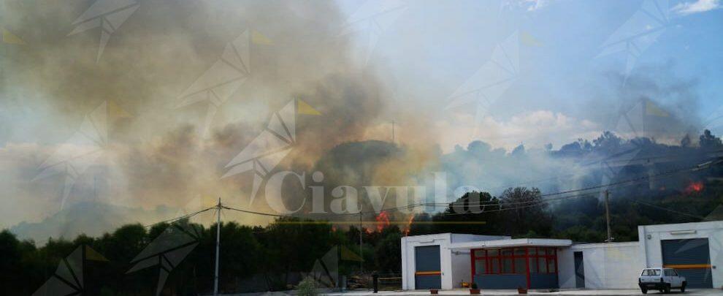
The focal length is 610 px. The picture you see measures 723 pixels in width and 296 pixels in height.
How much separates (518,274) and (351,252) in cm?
2604

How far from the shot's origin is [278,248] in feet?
179

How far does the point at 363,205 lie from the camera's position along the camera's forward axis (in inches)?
2677

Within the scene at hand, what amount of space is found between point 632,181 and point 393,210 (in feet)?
95.6

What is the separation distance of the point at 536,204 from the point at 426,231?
1345 centimetres

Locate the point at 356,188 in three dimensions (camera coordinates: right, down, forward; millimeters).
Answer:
(-574, 4283, 64062)

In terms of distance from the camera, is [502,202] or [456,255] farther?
[502,202]

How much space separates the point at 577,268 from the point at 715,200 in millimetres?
37843

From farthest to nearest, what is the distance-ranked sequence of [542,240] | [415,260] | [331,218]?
1. [331,218]
2. [415,260]
3. [542,240]

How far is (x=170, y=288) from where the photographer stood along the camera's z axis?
43938 mm

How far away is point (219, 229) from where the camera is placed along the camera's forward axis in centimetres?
4359

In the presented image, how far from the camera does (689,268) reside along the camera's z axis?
3166cm

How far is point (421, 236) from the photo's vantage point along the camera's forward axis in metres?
43.2

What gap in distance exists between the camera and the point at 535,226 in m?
72.8

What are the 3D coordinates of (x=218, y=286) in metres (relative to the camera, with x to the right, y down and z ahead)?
(-10.90, 10.53, 46.69)

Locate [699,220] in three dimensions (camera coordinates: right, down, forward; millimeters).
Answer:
(34698, 7427, 62844)

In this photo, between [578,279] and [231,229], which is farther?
[231,229]

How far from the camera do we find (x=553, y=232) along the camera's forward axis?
231ft

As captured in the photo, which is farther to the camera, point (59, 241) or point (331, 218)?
point (331, 218)

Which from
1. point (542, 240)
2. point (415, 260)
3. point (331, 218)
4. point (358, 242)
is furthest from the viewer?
point (358, 242)

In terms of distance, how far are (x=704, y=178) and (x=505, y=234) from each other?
2506 cm

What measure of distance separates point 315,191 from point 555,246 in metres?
26.5

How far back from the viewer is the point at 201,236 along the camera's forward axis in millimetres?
47188
